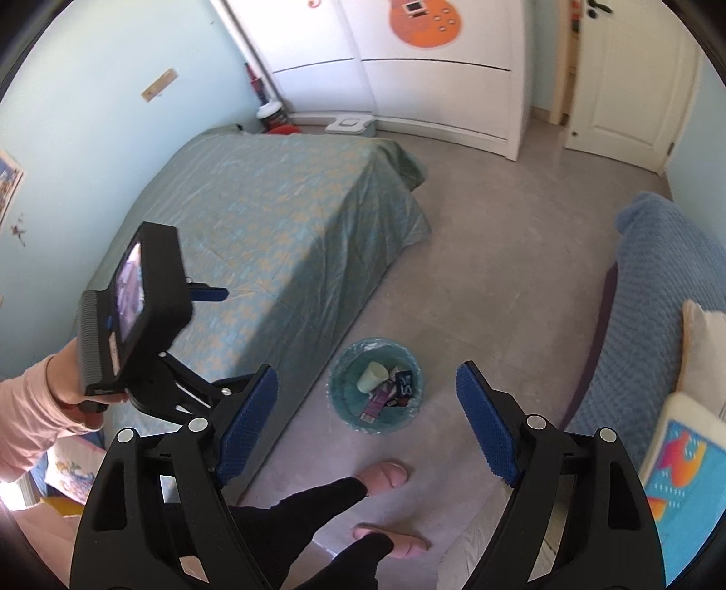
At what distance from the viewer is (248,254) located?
2.267 ft

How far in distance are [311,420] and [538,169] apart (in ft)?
5.076

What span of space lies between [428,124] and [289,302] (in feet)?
4.104

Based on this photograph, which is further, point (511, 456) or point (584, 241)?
point (584, 241)

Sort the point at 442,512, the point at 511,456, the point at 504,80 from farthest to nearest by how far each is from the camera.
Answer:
the point at 504,80 → the point at 442,512 → the point at 511,456

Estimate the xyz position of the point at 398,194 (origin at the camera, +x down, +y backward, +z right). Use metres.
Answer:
(-0.331, -0.863, 0.102)

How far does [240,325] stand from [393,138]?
136.1cm

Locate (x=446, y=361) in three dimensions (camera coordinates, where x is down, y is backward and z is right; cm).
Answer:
(21.9, -90.1, 27.0)

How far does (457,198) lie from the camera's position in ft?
3.780

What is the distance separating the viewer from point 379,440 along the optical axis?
0.851 metres

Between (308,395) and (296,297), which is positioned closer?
(296,297)

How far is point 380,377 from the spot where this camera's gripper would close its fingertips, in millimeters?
713

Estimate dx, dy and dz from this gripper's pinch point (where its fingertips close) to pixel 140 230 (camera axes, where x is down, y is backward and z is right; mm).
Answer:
(-80, -6, -150)

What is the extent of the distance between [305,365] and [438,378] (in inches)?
17.36

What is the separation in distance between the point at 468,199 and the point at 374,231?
0.557m

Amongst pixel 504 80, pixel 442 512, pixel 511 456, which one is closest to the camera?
pixel 511 456

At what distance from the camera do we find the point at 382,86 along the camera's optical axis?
3.950 ft

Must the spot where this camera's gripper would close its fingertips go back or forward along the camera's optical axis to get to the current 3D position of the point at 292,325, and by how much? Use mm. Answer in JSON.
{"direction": "forward", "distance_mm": 604}

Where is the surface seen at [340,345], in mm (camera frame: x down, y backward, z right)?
(180, -1008, -94)

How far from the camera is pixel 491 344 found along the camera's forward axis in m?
0.881

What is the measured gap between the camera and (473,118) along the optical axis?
43.49 inches

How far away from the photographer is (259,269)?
0.658 meters

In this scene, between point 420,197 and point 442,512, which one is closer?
point 442,512

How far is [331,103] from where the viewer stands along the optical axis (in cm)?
149.5

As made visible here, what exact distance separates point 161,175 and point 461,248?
171.5 cm

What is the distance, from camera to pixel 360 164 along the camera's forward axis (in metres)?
0.732

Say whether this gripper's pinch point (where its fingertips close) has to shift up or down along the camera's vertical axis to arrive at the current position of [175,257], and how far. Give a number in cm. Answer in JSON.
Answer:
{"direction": "up", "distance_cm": 6.0}
